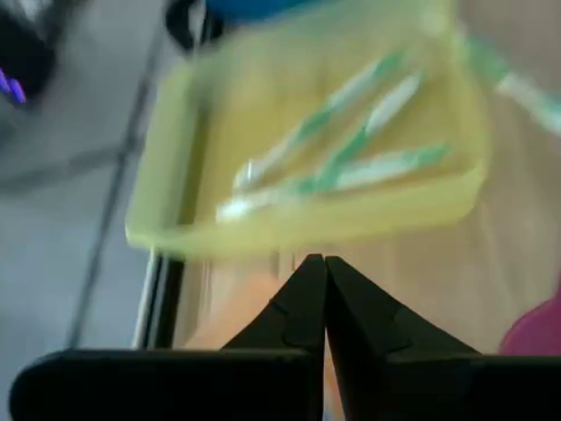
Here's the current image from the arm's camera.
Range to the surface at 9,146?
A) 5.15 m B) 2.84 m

B

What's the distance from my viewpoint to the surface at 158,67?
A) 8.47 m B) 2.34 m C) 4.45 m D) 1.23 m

B

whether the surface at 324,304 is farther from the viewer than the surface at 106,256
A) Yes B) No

B

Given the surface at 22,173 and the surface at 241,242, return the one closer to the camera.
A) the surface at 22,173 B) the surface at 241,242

B

